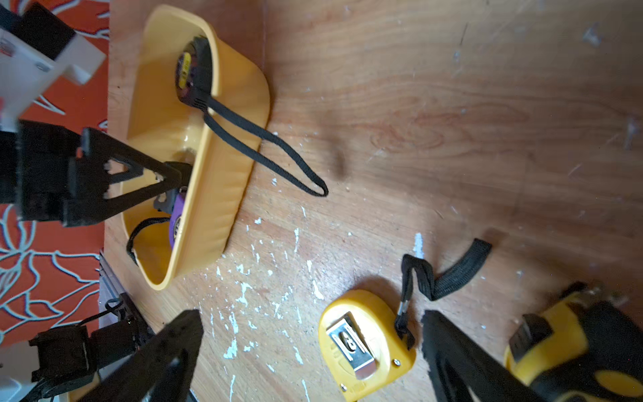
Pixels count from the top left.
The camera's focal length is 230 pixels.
> What's the left-right separation from the fingertips to the shallow yellow plastic storage box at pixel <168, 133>? Answer in a sentence.
I'd say 19.2 centimetres to the left.
> Is the gap between the fingertips and the black strap at pixel <434, 288> smaller than 4 centimetres?
Nope
> How much higher or lower than the tool line is the shallow yellow plastic storage box, as seen by the wrist camera? Answer in a sentence.
It's 2.6 centimetres up.
